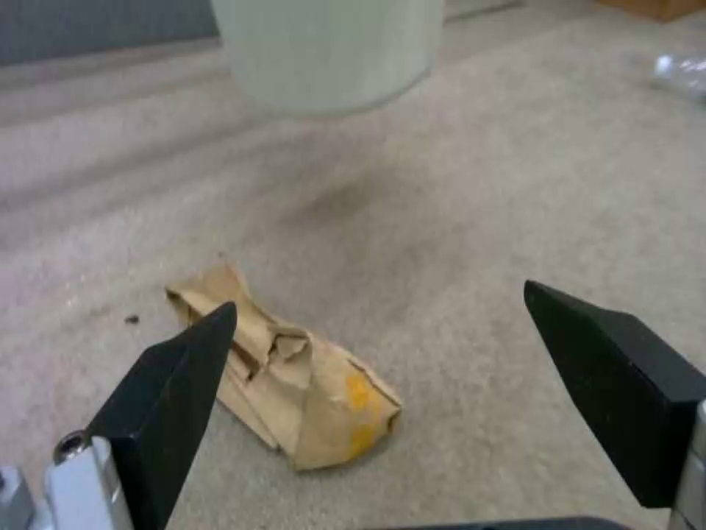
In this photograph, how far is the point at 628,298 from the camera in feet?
1.118

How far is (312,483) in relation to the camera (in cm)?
23.3

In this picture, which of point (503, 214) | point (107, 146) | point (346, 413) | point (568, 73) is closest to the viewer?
point (346, 413)

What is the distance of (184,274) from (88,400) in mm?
111

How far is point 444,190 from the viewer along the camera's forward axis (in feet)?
1.445

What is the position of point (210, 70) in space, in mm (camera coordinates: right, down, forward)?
(-261, -265, 669)

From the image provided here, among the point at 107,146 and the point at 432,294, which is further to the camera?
the point at 107,146

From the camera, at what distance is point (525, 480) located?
0.238 m

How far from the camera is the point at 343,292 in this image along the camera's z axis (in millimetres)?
336

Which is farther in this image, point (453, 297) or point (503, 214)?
point (503, 214)

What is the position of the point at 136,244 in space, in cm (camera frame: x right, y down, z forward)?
(-22.1, -1.2, 37.1)

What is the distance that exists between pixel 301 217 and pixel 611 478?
317mm

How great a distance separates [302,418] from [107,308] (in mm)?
209

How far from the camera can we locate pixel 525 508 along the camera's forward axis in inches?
8.96

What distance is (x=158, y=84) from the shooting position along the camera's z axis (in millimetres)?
623

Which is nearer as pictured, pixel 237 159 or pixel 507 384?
pixel 507 384

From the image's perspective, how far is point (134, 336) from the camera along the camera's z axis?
0.302 m

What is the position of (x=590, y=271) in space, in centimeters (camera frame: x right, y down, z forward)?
(24.0, 0.8, 36.1)

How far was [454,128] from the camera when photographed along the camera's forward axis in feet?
1.786

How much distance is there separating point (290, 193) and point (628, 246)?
0.377 meters

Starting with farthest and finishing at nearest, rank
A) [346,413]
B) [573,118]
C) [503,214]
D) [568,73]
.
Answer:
[568,73] > [573,118] > [503,214] > [346,413]

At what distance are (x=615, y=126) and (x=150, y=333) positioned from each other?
671 millimetres

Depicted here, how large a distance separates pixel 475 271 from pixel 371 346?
127mm
